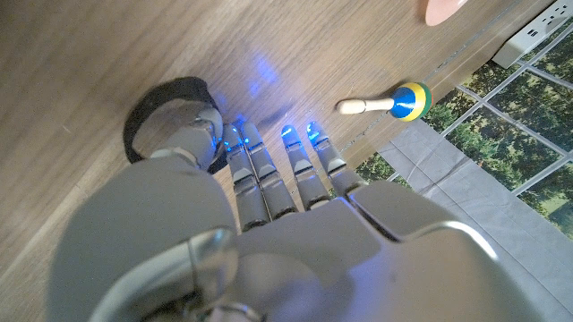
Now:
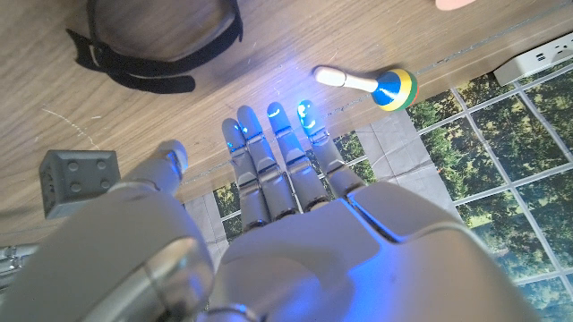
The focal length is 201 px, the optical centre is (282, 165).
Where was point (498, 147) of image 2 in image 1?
[533, 122]
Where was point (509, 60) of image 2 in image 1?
[503, 45]
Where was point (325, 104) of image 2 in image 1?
[348, 133]
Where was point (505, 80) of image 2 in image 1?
[507, 63]
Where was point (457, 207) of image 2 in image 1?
[520, 196]
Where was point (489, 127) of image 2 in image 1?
[513, 107]
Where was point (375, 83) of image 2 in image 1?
[391, 100]
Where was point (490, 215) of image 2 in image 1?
[562, 194]
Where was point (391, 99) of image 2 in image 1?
[411, 109]
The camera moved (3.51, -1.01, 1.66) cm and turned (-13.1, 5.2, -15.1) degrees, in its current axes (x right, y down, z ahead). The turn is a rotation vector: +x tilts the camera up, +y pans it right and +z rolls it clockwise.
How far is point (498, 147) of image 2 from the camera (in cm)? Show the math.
In image 1: (533, 122)
Lens distortion: small
With the camera's turn undone = (533, 122) rotated by (13.1, -5.2, 15.1) degrees = (507, 141)
Parallax in x = 507 - 498 = 9 px, too small to triangulate
Depth ≈ 52.1 cm
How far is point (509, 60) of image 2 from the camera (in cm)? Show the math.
In image 1: (503, 45)
Lens distortion: small, but non-square pixels can throw off triangulation
Depth ≈ 48.7 cm
